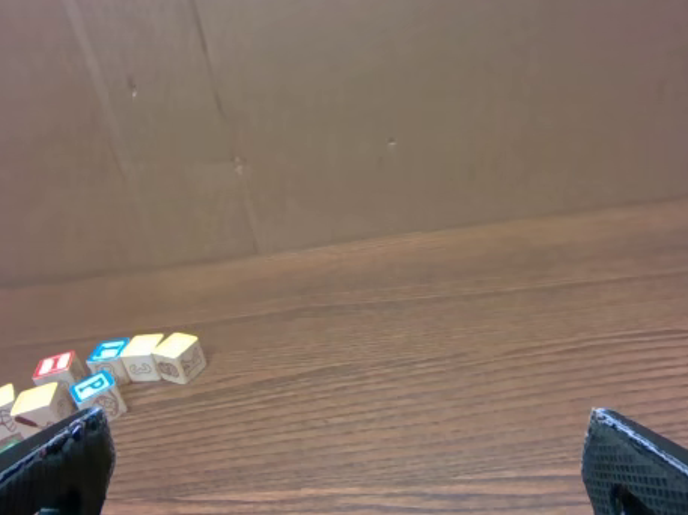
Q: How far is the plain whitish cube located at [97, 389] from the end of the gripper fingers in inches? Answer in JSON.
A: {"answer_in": 14.1}
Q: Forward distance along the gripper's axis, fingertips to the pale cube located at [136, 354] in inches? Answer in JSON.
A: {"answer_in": 10.8}
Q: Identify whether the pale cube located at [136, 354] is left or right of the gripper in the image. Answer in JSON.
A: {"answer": "left"}
